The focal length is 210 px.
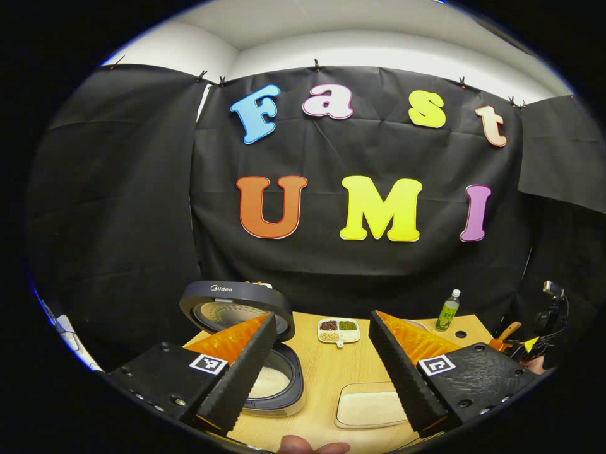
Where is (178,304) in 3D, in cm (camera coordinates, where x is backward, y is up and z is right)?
(-76.1, -40.9, -61.1)

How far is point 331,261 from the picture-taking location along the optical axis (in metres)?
0.812

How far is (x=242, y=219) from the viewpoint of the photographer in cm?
85.1

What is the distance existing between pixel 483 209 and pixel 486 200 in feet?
0.162

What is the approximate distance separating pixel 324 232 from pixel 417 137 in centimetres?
60.3

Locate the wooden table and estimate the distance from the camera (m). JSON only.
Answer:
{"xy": [332, 372], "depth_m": 0.417}

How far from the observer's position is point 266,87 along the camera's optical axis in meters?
0.732

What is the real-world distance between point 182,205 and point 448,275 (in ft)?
4.029

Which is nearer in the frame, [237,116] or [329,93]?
[329,93]

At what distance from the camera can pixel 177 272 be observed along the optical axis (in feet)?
2.551

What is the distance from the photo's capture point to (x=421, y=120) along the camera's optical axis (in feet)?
2.058

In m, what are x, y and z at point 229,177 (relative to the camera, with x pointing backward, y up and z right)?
(-0.840, 0.249, -0.334)

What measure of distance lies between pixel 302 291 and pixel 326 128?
0.789 metres

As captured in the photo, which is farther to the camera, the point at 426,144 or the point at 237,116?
the point at 237,116

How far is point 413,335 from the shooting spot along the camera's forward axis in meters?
0.091

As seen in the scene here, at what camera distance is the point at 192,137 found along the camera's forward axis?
0.776 m

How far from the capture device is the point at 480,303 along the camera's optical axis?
59.5 centimetres
